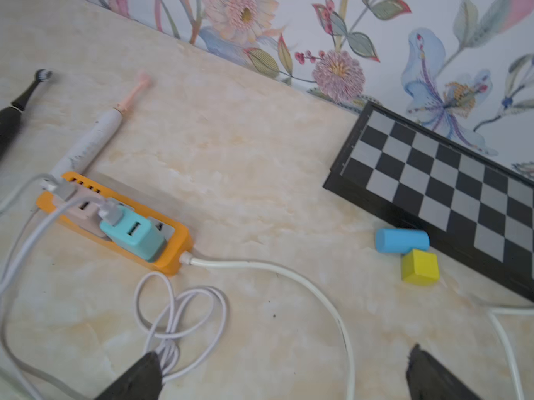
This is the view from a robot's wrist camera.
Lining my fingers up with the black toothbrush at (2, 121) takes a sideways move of 35.1 centimetres left.
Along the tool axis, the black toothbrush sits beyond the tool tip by 26.9 centimetres.
